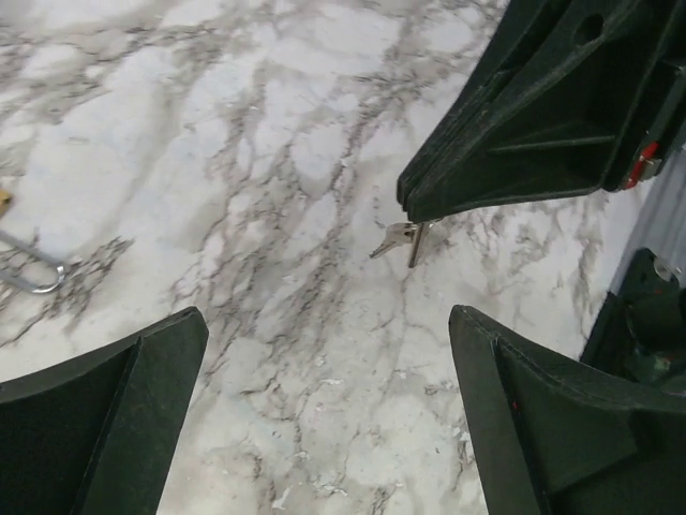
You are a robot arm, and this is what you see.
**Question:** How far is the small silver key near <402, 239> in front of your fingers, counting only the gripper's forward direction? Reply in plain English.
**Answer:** Along the tool axis, the small silver key near <402, 239> sits beyond the tool tip by 5 centimetres.

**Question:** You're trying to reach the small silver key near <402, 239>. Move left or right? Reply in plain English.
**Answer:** To reach the small silver key near <402, 239>, the hand has to go right.

